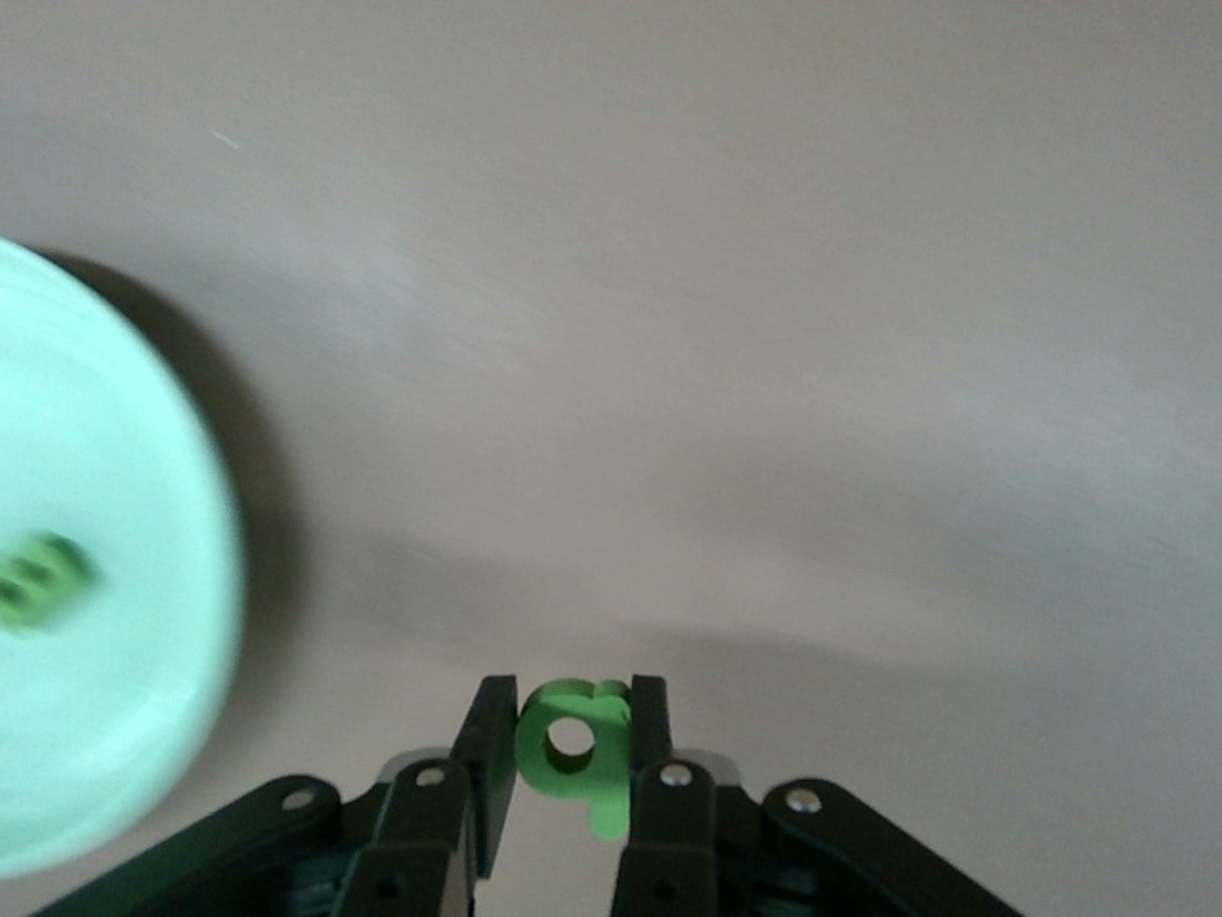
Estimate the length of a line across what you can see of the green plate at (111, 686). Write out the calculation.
Physical size ≈ 15.6 cm
Edges: (121, 318), (121, 830)
Size in pixels = 830 - 318 = 512 px
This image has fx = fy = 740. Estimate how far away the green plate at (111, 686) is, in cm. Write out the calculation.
Depth = focal length × physical size / size in pixels = 740 × 15.6 / 512 = 22.5 cm
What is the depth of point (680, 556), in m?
0.227
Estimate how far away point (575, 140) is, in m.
0.216
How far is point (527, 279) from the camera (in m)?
0.221
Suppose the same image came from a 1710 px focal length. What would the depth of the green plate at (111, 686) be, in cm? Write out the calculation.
Depth = focal length × physical size / size in pixels = 1710 × 15.6 / 512 = 52.1 cm
